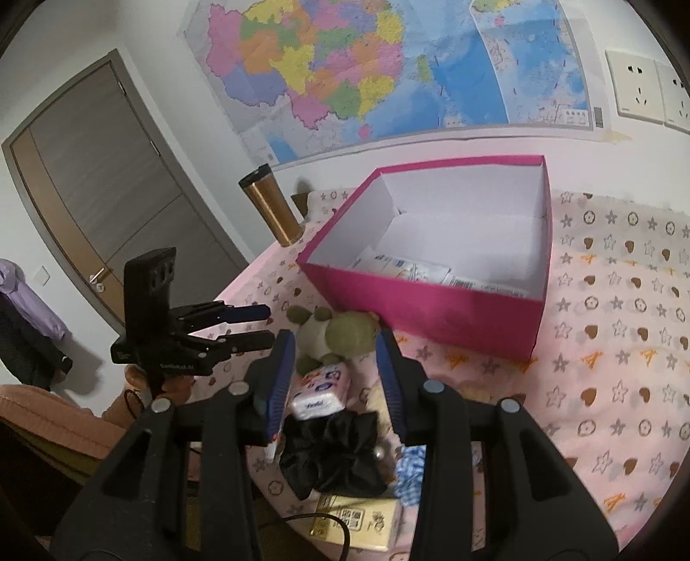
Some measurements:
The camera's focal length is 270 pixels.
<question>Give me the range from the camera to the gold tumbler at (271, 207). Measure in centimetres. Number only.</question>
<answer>58.2</answer>
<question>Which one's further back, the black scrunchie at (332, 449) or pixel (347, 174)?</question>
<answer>pixel (347, 174)</answer>
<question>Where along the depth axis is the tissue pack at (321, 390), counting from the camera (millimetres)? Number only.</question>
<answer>237</answer>
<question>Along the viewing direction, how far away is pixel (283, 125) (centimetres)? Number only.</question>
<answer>59.1</answer>
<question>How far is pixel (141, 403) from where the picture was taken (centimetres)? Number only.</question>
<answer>21.1</answer>
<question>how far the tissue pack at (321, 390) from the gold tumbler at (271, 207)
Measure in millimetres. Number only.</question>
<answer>451</answer>
